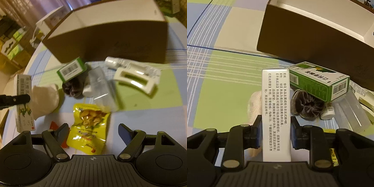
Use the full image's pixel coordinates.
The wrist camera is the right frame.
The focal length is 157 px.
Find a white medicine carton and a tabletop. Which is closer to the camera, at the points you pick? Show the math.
White medicine carton: pixel (275, 114), depth ≈ 13.0 cm
Tabletop: pixel (198, 74), depth ≈ 27.2 cm
Depths: 13.0 < 27.2
Closer: white medicine carton
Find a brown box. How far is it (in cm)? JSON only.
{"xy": [323, 53], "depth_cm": 30.5}
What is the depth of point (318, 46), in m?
0.294
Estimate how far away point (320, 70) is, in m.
0.274
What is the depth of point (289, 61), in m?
0.351
